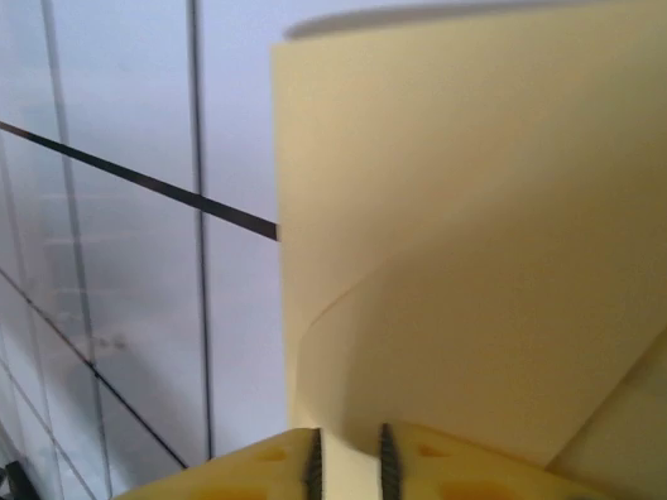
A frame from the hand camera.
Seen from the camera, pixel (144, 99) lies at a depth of 14.3 centimeters.
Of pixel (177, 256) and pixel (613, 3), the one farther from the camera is pixel (177, 256).
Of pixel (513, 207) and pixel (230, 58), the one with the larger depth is pixel (230, 58).
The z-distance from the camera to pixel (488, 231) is 7.5 centimeters.
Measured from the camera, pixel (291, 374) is 11.8 centimeters away.
